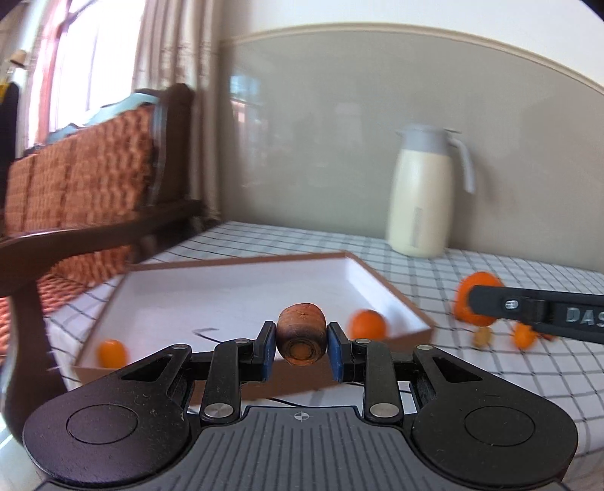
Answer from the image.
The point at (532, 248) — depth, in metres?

Around 0.566 m.

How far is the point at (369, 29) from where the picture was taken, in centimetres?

I'd say 52.5 cm.

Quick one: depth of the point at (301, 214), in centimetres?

74.5 cm or so.

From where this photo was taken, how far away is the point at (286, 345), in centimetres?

Estimated at 13.2 cm.

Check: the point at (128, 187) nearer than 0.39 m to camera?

Nope

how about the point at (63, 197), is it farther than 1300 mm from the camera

Nope

